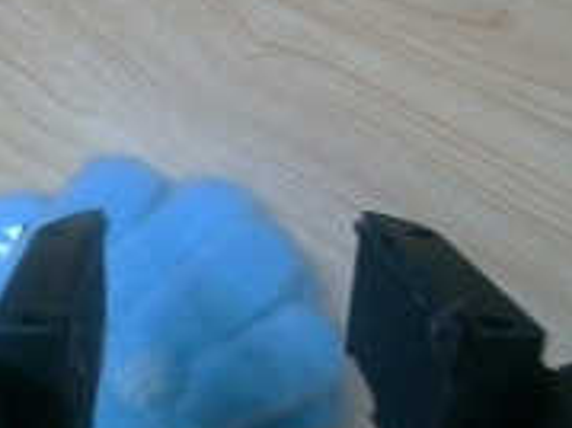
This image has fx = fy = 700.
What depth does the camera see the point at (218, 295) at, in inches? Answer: 5.6in
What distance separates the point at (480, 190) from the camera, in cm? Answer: 17.8cm
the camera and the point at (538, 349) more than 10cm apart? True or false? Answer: False
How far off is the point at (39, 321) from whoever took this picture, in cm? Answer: 7.1cm
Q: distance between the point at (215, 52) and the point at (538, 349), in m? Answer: 0.142m
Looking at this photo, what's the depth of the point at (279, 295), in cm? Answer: 14.5cm
